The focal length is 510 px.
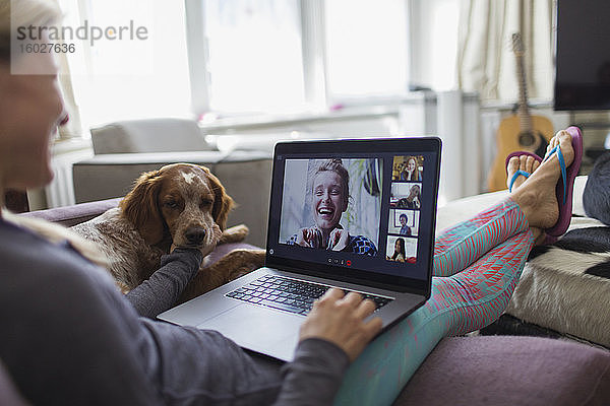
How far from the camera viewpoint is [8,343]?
459 millimetres

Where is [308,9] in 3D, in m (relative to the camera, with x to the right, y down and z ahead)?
(0.03, -1.59, 4.21)

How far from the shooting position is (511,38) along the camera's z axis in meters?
3.73

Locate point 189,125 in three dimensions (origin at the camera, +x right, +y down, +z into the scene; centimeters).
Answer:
(-62, -42, 276)

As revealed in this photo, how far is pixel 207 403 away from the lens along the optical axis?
23.4 inches

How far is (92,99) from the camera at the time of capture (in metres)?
2.92

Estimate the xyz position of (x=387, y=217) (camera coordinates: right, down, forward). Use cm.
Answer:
(14, 3, 88)

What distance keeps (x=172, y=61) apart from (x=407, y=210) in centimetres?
303

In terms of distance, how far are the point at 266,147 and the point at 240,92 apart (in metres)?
1.32

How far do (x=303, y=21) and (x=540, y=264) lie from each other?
3.51 m

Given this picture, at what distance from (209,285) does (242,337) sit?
38 cm

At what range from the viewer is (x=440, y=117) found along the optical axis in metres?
3.71

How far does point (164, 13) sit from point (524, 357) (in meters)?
3.32

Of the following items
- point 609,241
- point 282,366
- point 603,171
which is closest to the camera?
point 282,366

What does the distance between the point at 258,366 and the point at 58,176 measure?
211 centimetres

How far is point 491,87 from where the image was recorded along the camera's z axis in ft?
13.4

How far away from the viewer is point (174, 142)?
2588 millimetres

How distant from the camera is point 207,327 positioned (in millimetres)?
829

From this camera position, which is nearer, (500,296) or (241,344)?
(241,344)

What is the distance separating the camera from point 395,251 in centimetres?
87

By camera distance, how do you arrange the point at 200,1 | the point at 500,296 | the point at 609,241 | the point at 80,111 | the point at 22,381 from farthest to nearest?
the point at 200,1 → the point at 80,111 → the point at 609,241 → the point at 500,296 → the point at 22,381

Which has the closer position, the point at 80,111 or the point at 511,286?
the point at 511,286
